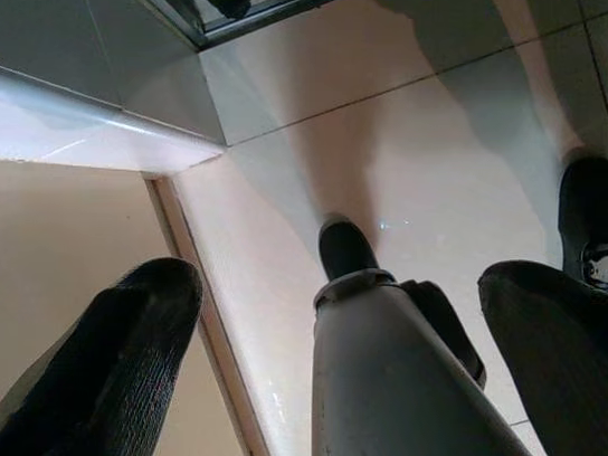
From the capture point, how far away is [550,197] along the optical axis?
59.0 cm

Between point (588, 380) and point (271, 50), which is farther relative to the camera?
point (271, 50)

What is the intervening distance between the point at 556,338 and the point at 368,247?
21.34 inches

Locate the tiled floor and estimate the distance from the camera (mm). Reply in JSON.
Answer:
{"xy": [416, 133], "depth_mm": 596}

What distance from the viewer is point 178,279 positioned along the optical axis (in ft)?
0.296

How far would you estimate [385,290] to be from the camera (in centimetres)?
26.4

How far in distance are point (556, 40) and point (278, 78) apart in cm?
35.0

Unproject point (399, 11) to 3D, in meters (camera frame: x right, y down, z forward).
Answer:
(0.121, -0.274, 0.577)

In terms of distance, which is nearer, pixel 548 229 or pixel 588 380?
pixel 588 380

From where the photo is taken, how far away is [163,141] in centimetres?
44.4

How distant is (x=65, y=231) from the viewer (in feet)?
1.292

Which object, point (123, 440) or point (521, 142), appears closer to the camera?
point (123, 440)

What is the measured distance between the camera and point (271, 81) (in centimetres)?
60.9

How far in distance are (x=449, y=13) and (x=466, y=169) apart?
0.196 m

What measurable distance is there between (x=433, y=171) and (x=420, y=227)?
0.076 m

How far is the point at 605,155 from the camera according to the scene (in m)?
0.574

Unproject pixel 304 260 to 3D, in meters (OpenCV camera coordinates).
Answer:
(0.001, 0.047, 0.640)

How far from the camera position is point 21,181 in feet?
1.156
